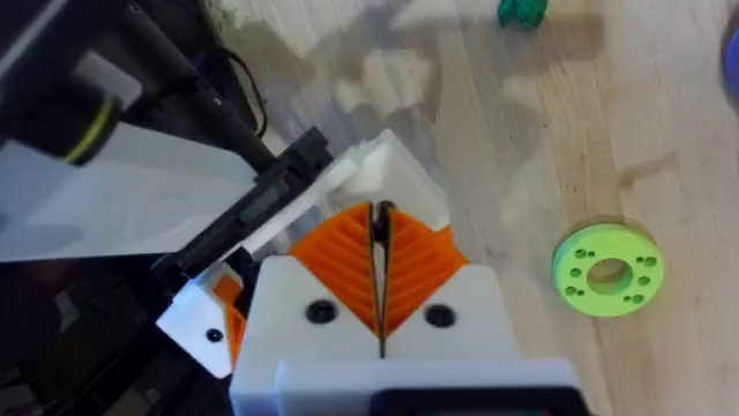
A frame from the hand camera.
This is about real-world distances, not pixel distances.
### Distance of the point at (312, 170) relative to the point at (704, 331)?
About 41.9 centimeters

### distance from camera to the point at (312, 170)?
About 19.4 centimeters

### Does the point at (228, 206) fall at a range of less than 8.8 centimeters from the camera? Answer yes or no.
No

### Tell me the distance between the point at (313, 348) and the point at (77, 207).
About 9.1 centimeters

### Measure how far the point at (228, 206) and the point at (179, 132) are from each other.
About 4.2 centimeters

### How much more remote from the camera is the point at (704, 331) than the point at (179, 132)?
About 20.1 centimeters

### I'd like the distance from the camera to the point at (686, 253).
About 37.4 centimeters

